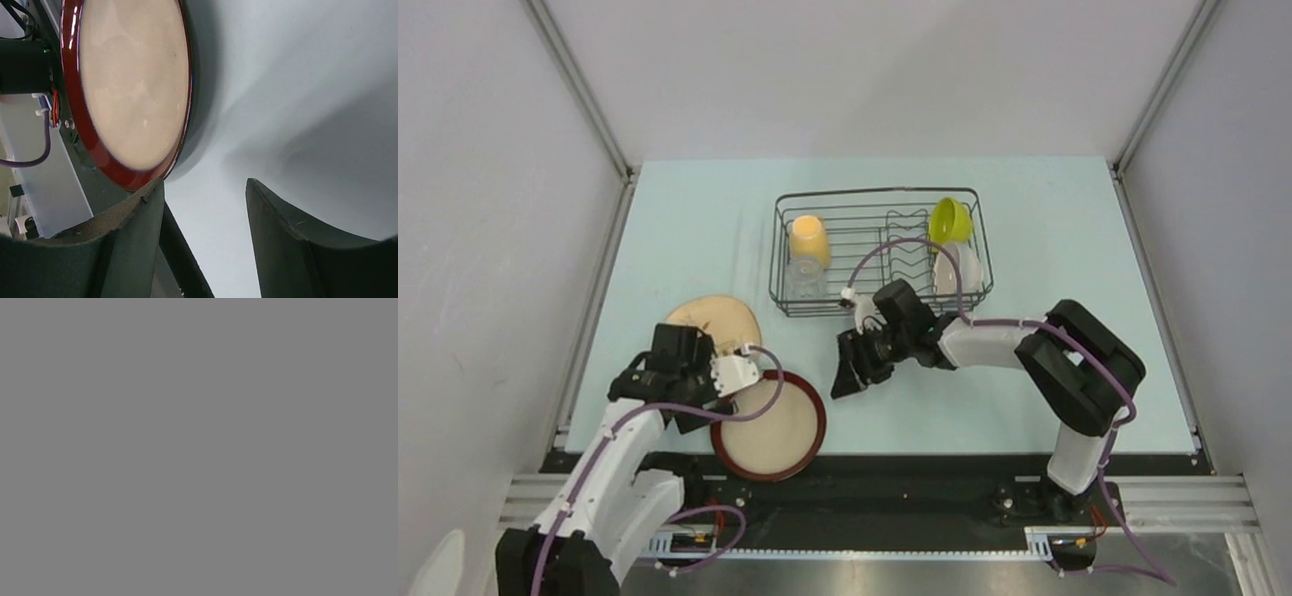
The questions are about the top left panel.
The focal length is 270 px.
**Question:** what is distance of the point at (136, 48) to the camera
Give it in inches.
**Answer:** 8.6

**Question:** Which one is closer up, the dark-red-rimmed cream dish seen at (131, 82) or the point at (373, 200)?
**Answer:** point at (373, 200)

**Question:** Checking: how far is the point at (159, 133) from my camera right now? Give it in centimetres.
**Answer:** 21.6

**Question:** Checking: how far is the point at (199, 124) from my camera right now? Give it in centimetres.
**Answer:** 19.4

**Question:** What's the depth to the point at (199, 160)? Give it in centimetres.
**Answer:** 20.2

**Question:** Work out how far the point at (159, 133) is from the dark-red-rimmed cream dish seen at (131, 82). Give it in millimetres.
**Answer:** 55

